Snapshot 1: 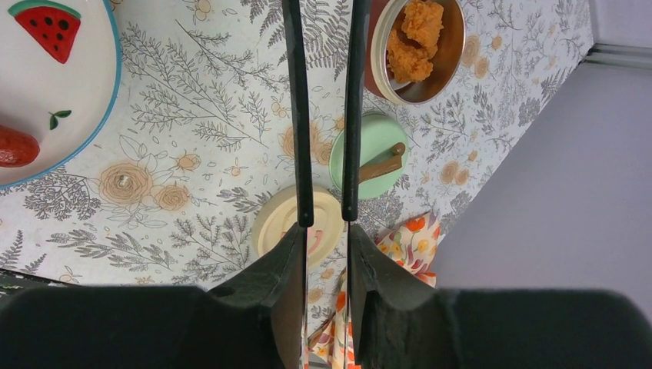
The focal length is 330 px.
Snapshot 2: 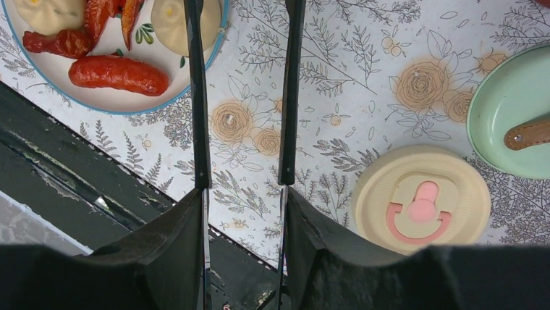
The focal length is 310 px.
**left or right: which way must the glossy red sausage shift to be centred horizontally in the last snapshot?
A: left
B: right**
B: right

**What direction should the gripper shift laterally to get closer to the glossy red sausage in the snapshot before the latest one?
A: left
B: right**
A: left

